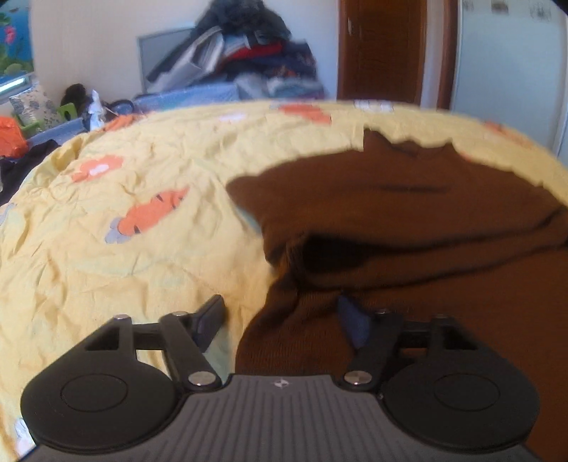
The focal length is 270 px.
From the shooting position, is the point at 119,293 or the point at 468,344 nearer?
the point at 468,344

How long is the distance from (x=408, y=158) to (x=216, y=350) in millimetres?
307

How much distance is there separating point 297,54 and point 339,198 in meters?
1.98

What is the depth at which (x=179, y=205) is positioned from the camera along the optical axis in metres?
0.24

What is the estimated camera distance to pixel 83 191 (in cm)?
27.4

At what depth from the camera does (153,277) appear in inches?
6.77

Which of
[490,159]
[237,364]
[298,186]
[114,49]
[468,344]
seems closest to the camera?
[468,344]

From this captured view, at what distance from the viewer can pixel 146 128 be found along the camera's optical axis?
457 millimetres

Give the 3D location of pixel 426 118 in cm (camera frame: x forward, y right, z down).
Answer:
(48.8, 32.5, -26.5)

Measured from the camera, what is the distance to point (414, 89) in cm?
208.2

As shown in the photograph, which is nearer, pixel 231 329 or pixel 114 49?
pixel 231 329

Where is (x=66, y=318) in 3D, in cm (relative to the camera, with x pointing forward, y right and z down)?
(13.9, -15.5, 5.9)

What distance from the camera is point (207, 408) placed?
0.05 meters

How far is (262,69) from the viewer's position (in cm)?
160.0

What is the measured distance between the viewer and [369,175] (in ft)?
0.84

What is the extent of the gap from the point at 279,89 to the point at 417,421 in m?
1.99

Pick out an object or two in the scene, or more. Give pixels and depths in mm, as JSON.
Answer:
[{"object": "brown door", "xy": [380, 49], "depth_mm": 1841}, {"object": "brown knitted garment", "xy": [408, 198], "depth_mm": 222}, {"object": "yellow bed sheet", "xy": [124, 267], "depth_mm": 179}]

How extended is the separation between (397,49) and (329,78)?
0.75 meters
